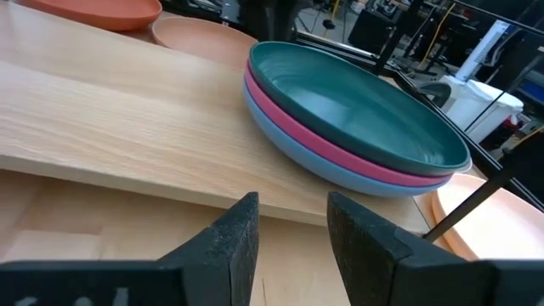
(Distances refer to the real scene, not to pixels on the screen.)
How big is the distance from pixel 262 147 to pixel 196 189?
0.232ft

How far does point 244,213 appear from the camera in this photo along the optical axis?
84 millimetres

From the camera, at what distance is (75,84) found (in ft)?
0.674

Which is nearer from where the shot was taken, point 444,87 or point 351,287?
point 351,287

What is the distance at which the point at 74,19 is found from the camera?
322mm

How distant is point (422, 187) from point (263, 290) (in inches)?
4.90

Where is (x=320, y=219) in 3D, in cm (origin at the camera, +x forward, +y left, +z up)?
(18.6, -3.4, -4.4)

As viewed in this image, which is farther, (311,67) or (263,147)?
(311,67)

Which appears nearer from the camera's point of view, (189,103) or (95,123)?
(95,123)

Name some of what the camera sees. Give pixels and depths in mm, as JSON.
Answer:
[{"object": "magenta plate", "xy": [281, 116], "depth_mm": 176}, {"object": "blue plate", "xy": [293, 144], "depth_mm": 179}]

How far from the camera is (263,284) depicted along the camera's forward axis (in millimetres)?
182

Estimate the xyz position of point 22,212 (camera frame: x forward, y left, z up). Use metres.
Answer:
(0.168, 0.153, -0.036)

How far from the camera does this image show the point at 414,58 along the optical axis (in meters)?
3.478

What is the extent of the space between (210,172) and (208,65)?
165 millimetres

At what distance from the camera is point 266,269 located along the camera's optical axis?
19.2 cm

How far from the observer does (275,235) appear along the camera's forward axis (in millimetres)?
218

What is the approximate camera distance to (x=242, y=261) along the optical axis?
0.071 metres
